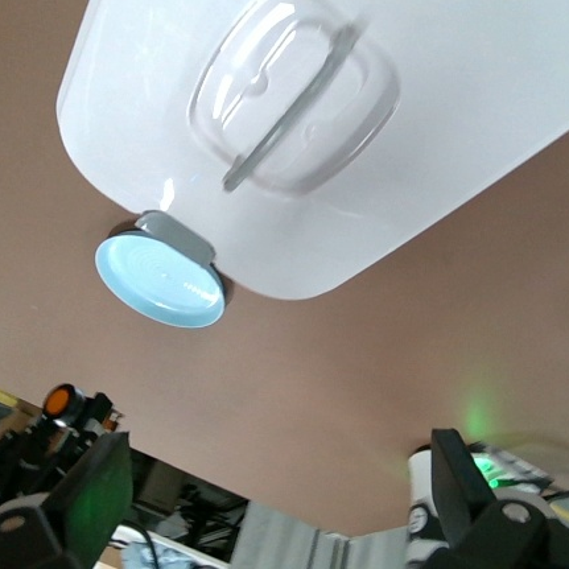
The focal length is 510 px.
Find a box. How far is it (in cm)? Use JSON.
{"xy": [417, 82], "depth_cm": 26.5}
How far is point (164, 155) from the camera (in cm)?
34.3
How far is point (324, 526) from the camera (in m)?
1.359
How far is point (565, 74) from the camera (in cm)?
24.3
